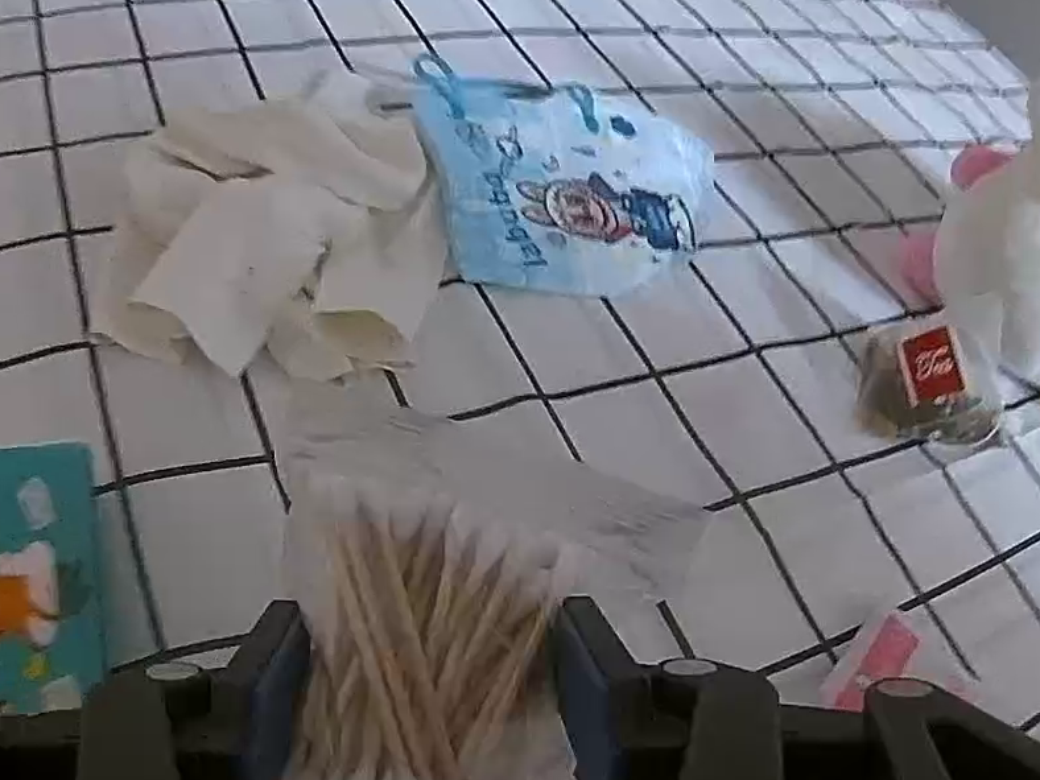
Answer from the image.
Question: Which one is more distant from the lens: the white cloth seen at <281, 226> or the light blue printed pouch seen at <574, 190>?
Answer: the light blue printed pouch

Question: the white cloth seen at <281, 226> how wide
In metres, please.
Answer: 0.096 metres

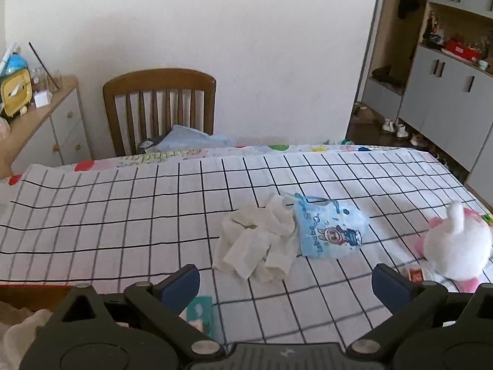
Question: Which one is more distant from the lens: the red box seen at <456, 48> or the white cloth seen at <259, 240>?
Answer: the red box

